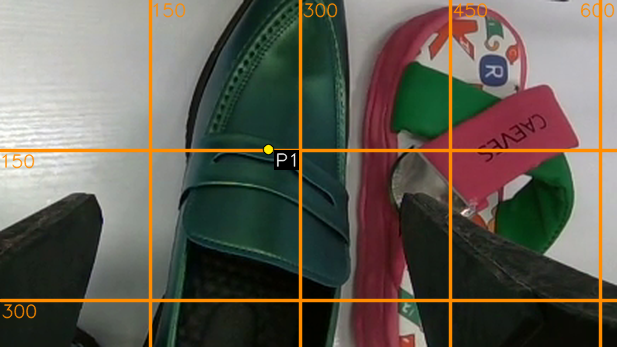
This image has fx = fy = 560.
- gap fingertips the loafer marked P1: 0.124 meters
